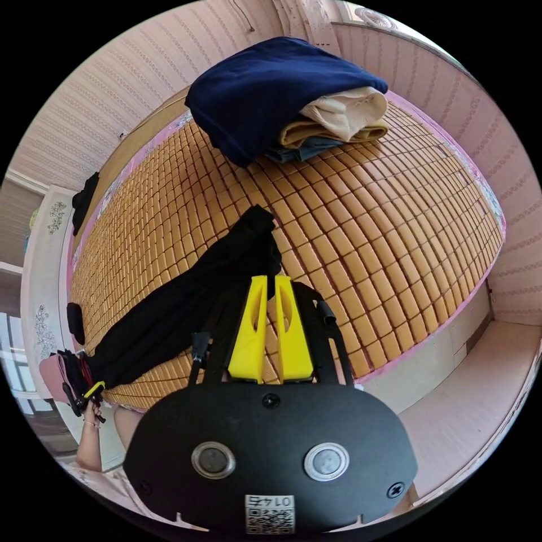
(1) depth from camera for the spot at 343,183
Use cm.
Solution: 18.2 centimeters.
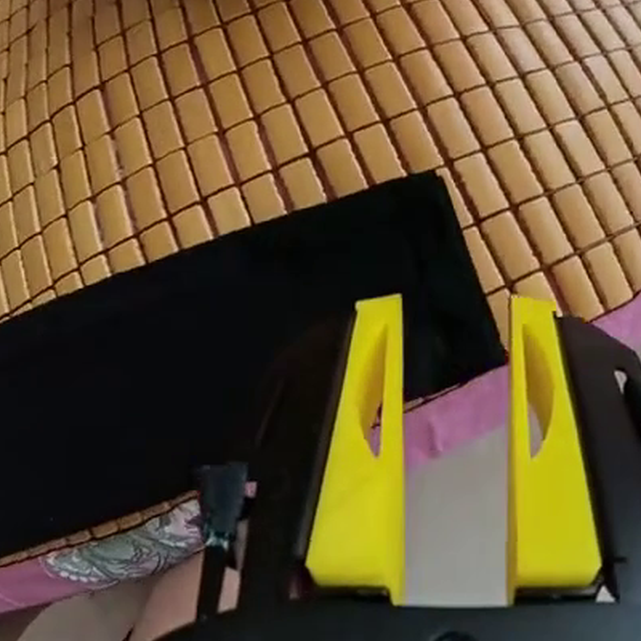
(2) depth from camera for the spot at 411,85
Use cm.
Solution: 22.6 centimeters.
